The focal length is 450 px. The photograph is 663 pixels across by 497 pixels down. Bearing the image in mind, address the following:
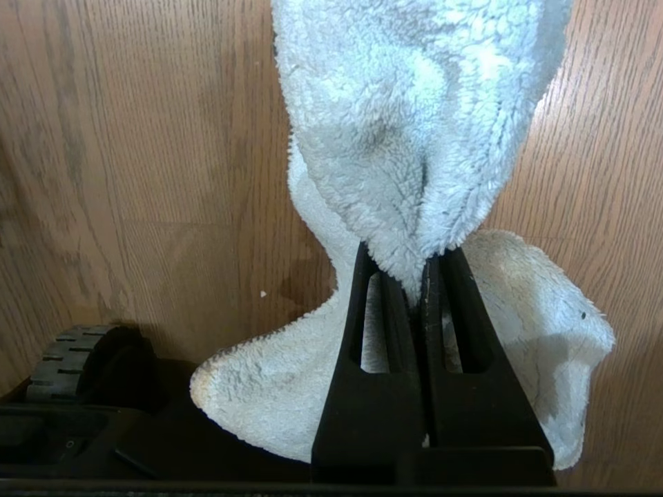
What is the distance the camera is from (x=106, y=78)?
470 millimetres

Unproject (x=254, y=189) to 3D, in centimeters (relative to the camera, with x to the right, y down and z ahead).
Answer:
(-8.4, -6.5, 49.2)

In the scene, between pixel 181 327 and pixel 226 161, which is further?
pixel 181 327

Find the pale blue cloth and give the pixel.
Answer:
(411, 137)

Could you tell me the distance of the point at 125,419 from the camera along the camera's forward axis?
385 mm

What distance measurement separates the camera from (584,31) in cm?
40.0

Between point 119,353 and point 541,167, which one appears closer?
point 541,167

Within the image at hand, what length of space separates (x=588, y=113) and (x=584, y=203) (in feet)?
0.307

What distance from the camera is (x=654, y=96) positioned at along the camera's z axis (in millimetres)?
405

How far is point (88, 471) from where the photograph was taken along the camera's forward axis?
33.7cm

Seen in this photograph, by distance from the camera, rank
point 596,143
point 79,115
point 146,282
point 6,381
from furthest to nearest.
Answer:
point 6,381 → point 146,282 → point 79,115 → point 596,143

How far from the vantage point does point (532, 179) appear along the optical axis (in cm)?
45.2

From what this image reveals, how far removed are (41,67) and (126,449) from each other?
0.386 m

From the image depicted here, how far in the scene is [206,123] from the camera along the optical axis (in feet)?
1.552

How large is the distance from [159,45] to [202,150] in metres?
0.108

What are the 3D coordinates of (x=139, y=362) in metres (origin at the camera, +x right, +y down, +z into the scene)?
(-0.228, 0.135, 0.544)

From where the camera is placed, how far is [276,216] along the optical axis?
49.9 centimetres

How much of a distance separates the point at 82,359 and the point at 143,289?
0.108m
